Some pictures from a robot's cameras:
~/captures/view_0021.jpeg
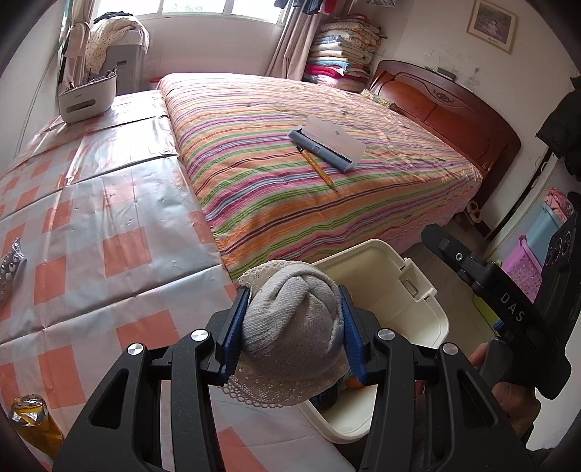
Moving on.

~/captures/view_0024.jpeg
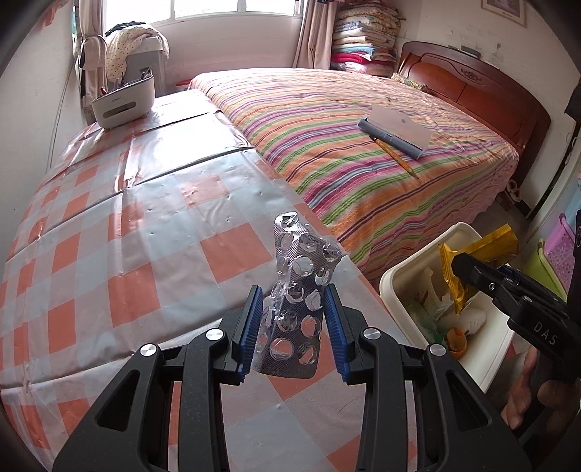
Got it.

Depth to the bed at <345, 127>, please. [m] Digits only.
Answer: 0.421
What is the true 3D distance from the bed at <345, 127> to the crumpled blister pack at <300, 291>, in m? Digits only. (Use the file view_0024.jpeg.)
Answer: 0.418
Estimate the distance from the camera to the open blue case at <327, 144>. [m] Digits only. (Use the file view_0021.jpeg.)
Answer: 0.431
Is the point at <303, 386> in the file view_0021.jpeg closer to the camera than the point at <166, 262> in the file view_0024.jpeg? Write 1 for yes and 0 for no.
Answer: 1
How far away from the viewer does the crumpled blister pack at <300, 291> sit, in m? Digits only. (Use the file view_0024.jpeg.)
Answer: 0.113
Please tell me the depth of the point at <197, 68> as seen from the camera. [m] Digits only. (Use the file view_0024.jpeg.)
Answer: 1.741
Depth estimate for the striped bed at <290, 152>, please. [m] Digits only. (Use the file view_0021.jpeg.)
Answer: 0.405
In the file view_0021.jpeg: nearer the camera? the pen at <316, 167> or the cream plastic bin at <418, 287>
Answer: cream plastic bin
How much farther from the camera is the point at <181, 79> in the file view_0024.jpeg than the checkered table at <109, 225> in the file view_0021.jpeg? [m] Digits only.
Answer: 1.530
